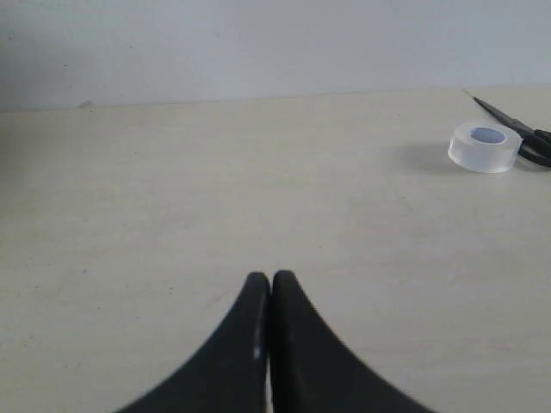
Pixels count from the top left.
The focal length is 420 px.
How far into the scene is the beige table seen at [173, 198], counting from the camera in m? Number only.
0.453

